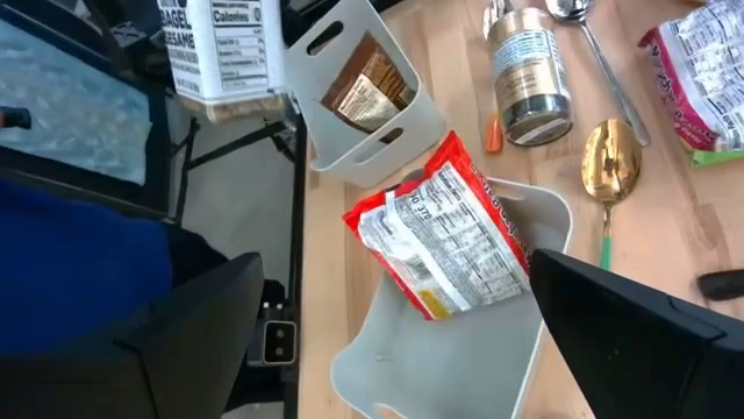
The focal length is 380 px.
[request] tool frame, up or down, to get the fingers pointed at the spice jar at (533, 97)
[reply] up
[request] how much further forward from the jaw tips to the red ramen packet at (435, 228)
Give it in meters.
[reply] 0.163
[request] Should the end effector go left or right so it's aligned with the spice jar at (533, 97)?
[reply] right
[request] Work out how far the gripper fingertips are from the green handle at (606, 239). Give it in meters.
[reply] 0.256
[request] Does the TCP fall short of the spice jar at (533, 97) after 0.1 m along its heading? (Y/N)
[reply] Y
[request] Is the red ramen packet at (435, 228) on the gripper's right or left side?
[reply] right
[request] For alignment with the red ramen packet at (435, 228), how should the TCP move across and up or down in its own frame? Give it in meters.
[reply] 0.038 right, 0.058 down
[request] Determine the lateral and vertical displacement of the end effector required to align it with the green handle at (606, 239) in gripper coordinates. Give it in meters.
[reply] 0.175 right, 0.071 down
